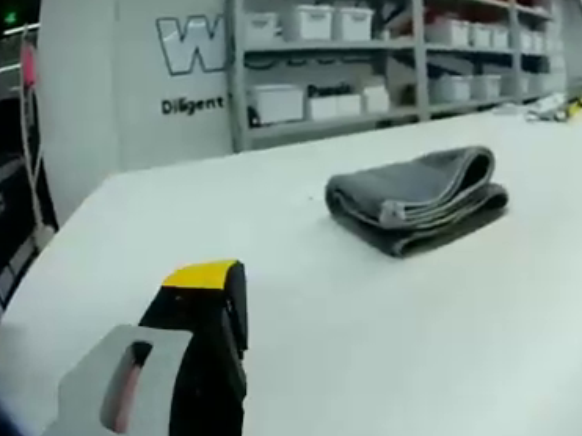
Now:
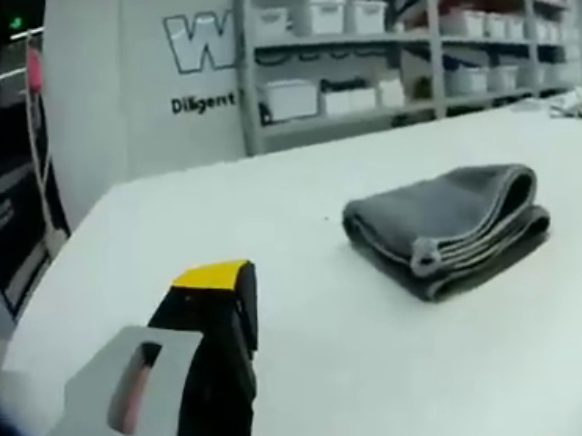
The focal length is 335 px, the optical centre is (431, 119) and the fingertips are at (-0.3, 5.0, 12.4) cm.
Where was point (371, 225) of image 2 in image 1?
[349, 195]
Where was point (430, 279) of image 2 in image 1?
[396, 235]
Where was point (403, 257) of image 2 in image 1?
[374, 219]
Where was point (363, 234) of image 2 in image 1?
[342, 204]
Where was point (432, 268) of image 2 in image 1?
[396, 224]
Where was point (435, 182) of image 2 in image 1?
[407, 164]
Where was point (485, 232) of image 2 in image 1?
[446, 201]
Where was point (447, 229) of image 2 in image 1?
[414, 197]
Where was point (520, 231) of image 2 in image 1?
[478, 202]
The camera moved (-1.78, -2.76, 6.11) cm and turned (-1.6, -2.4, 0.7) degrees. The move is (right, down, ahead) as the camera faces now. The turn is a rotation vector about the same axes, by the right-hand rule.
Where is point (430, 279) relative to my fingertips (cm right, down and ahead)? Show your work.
Match in image 1: (396, 235)
Lens distortion: too large to triangulate
Depth by eye ≈ 26.7 cm
Right of the camera ≈ -0.1 cm
Down from the camera ≈ 14.0 cm
Offset = (right, down, depth) - fingertips = (-0.1, 14.0, 26.7) - (-0.3, 5.0, 12.4) = (0.2, 9.0, 14.3) cm
Between the fingers? no
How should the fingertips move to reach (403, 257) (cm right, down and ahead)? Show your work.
Match in image 1: (374, 219)
Lens distortion: too large to triangulate
Depth by eye ≈ 28.4 cm
Right of the camera ≈ -2.5 cm
Down from the camera ≈ 12.6 cm
Offset = (right, down, depth) - fingertips = (-2.5, 12.6, 28.4) - (-0.3, 5.0, 12.4) = (-2.2, 7.6, 16.0) cm
Between the fingers? no
